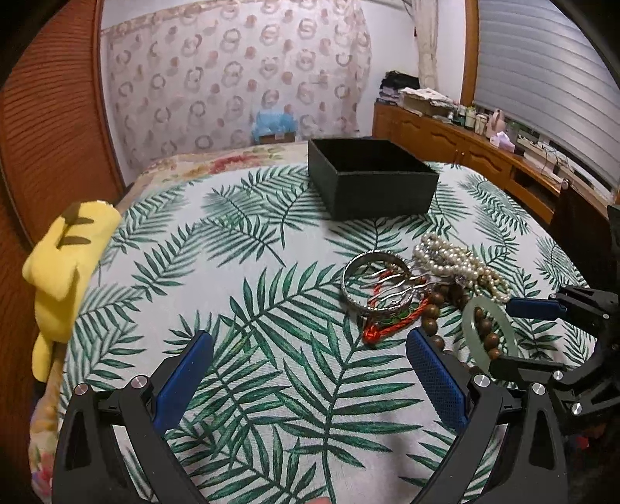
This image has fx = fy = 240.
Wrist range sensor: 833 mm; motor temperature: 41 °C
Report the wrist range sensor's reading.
833 mm

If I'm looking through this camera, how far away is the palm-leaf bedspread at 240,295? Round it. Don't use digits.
eighteen centimetres

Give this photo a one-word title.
Jewellery

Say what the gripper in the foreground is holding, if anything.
Nothing; its jaws are empty

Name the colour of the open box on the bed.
Black

